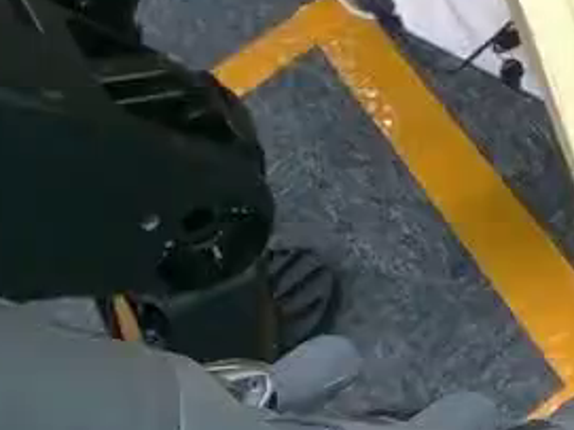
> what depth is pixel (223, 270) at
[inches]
16.1
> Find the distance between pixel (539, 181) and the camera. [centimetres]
75.8
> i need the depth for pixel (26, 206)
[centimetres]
32.8
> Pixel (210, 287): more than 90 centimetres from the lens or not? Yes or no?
no
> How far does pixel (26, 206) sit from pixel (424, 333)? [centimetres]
46.4
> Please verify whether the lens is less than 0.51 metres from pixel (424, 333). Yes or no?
no
